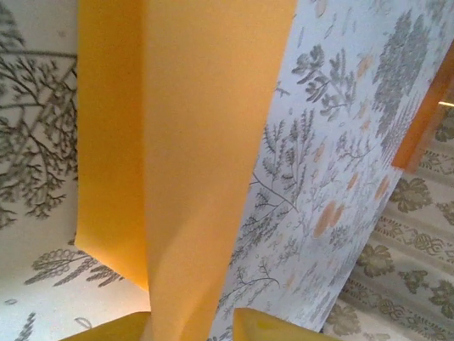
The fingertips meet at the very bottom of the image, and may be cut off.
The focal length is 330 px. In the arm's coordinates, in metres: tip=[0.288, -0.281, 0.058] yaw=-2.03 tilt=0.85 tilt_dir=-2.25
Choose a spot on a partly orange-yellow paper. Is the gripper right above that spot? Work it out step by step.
Partly orange-yellow paper: pixel (178, 76)
Where the gripper would land: (121, 270)
Offset right in the picture ~ 0.030 m
Offset up in the picture ~ 0.057 m
Picture right, in the arm's axes = (cos(yaw), sin(yaw)) = (cos(-2.03), sin(-2.03)) = (-0.443, -0.896)
Picture up, in the arm's axes = (-sin(yaw), cos(yaw)) = (0.896, -0.443)
Move = offset right * picture right + offset up * picture up = 0.030 * (-0.443, -0.896) + 0.057 * (0.896, -0.443) = (0.038, -0.052) m
Goal = tip + move = (0.288, -0.281) + (0.038, -0.052) = (0.326, -0.333) m
Distance to move = sqrt(0.038**2 + (-0.052)**2) = 0.064 m
Lined up (within 0.02 m)? 0.064 >= 0.02, so no
